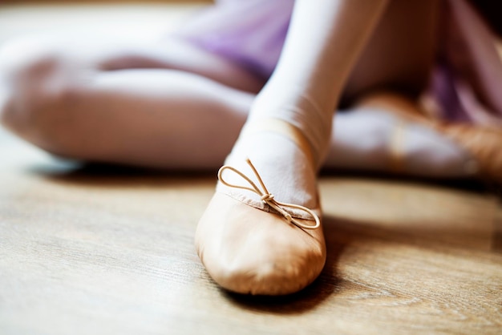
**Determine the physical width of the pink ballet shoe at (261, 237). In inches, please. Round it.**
3

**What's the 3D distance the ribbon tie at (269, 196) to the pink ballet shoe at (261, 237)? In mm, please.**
32

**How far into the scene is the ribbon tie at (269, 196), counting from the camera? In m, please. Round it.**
0.45

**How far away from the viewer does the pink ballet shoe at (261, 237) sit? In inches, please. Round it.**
17

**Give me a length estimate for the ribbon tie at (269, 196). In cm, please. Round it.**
7

